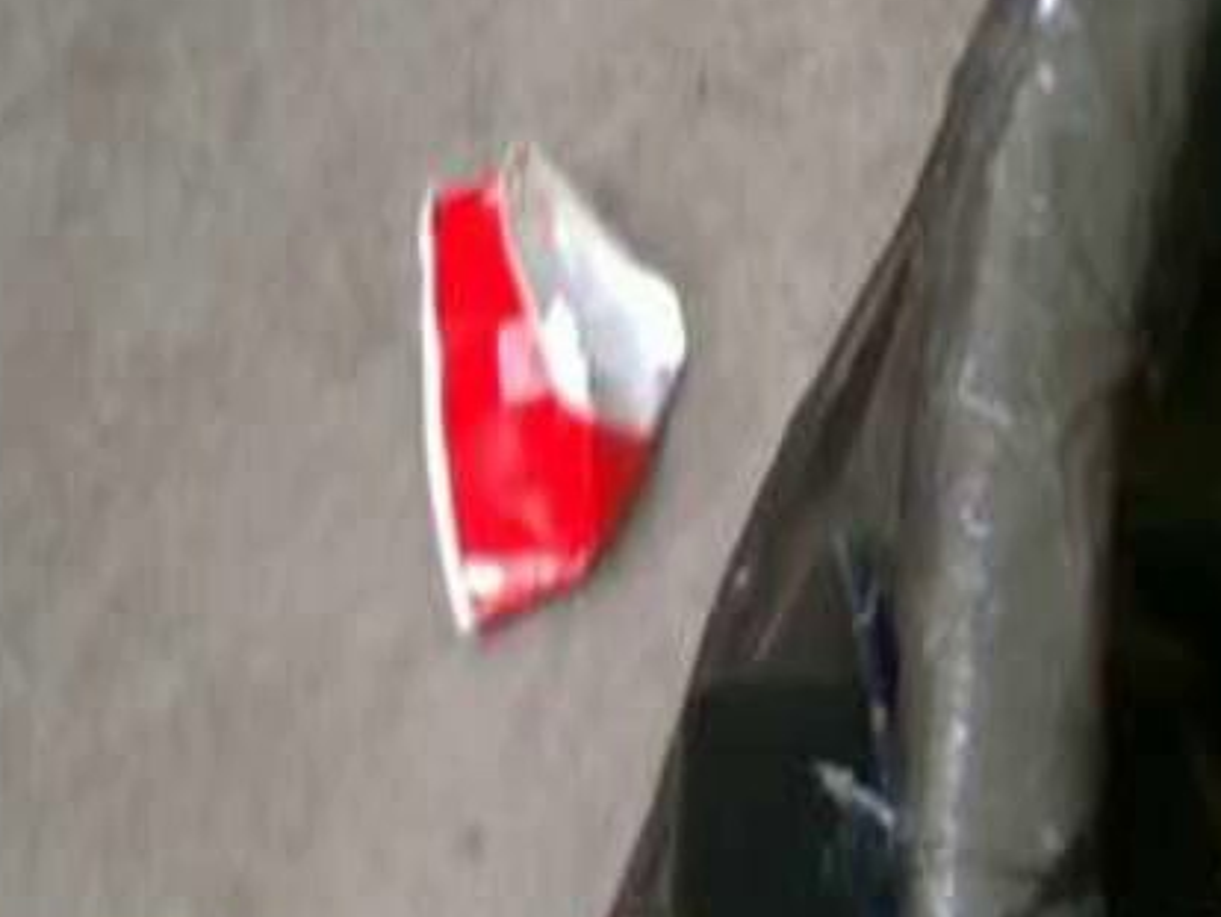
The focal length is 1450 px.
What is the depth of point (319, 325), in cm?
63.0
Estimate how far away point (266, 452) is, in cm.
61.2
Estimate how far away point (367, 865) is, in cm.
53.3
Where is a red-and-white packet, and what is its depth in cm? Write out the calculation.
Location: (558, 337)
Endpoints: (423, 389), (673, 384)
Size in pixels = √((673 - 423)² + (389 - 384)²) = 250 px
Real size ≈ 10.1 cm
Depth = focal length × real size / size in pixels = 1450 × 10.1 / 250 = 58.6 cm
